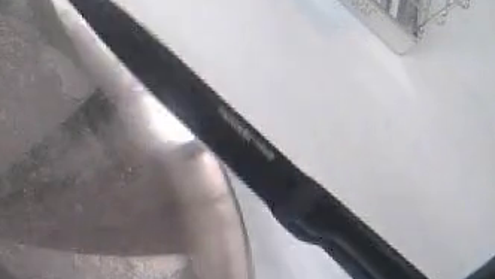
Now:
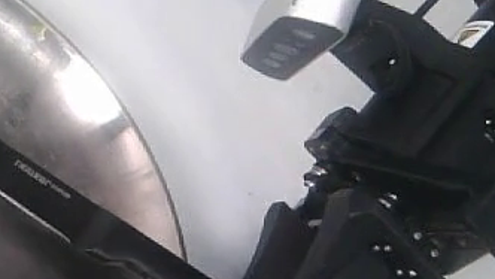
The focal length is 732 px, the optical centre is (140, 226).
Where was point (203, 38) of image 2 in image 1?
[280, 62]
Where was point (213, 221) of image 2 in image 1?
[281, 245]
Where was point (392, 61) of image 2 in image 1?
moved
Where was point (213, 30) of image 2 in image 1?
[291, 55]
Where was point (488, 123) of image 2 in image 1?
moved
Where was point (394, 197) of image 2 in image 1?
moved
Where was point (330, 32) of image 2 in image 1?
moved
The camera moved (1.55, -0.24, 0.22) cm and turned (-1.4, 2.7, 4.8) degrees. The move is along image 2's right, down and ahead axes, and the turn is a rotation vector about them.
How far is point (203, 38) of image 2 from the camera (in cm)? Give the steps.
In image 1: (280, 62)
Lens distortion: small
Without the rotation = (280, 62) rotated by (1.4, -2.7, -4.8) degrees = (230, 35)
Parallax in x = 230 - 203 = 27 px
Pixels from centre = 230 - 140 = 90 px
Depth = (focal length * move right - pixels from centre * move ahead) / parallax = (732 * 1.55 - 90 * 0.22) / 27 = (1134.6 - 19.8) / 27 = 1114.8 / 27 = 41.3 cm
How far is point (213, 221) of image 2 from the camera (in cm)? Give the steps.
In image 1: (281, 245)
Lens distortion: small
Without the rotation = (281, 245) rotated by (1.4, -2.7, -4.8) degrees = (246, 217)
Parallax in x = 246 - 213 = 33 px
Pixels from centre = 246 - 140 = 106 px
Depth = (focal length * move right - pixels from centre * move ahead) / parallax = (732 * 1.55 - 106 * 0.22) / 33 = (1134.6 - 23.32) / 33 = 1111.28 / 33 = 33.7 cm
